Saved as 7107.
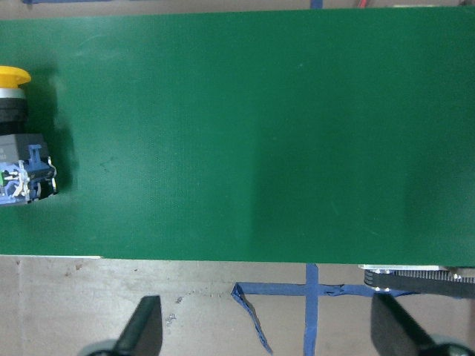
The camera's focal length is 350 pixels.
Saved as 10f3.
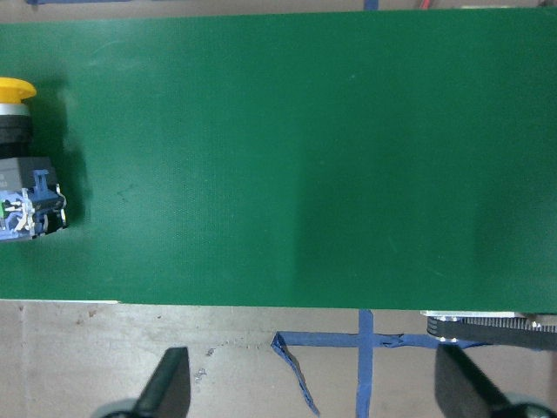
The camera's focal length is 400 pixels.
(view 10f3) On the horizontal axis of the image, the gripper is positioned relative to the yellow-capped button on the right.
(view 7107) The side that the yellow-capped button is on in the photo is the left.
